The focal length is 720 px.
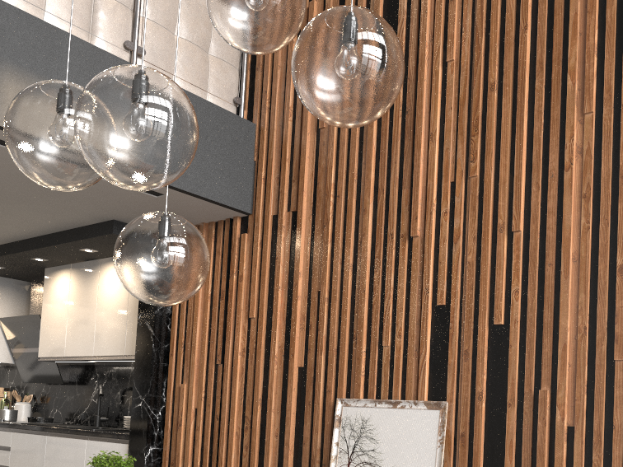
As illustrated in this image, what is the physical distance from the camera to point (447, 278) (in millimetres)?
3774

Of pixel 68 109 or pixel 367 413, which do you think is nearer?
pixel 68 109

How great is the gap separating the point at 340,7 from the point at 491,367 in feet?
7.74

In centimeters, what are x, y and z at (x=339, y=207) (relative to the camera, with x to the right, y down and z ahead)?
(16, -15, 436)

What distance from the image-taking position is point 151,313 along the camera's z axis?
16.9ft

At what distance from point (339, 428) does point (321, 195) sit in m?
1.42

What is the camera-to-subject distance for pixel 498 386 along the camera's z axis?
3431 mm

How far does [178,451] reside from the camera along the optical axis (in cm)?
482

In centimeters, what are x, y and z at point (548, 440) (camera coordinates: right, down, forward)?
(110, 94, 318)

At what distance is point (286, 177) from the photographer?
4.71 metres

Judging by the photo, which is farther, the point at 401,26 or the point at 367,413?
the point at 401,26

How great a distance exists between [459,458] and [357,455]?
615 millimetres

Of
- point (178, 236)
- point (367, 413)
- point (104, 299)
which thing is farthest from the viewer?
point (104, 299)

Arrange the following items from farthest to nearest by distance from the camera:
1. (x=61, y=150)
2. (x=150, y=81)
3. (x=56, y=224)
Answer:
(x=56, y=224) > (x=61, y=150) > (x=150, y=81)

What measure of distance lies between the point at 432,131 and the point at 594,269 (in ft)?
3.99

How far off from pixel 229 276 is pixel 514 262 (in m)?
2.08

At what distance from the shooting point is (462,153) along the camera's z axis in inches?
153

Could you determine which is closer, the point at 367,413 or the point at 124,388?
the point at 367,413

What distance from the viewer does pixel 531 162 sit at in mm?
3617

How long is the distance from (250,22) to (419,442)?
8.09 ft

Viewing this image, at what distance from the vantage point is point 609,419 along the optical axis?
9.97 feet

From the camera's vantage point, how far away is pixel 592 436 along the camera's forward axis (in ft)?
10.1

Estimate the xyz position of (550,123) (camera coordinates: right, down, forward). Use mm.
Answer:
(1158, -528, 3606)
